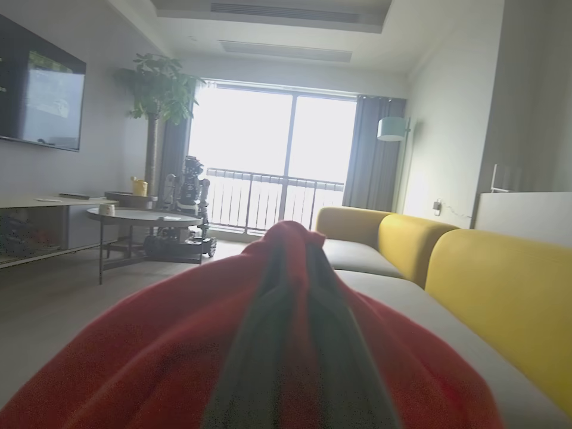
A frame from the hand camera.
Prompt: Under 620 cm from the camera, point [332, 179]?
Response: Yes

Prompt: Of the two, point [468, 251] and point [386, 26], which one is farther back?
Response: Point [386, 26]

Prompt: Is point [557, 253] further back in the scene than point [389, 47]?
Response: No

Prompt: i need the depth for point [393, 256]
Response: 217 cm

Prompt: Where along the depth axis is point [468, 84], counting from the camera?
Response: 205 cm

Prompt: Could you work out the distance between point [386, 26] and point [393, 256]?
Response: 217 cm

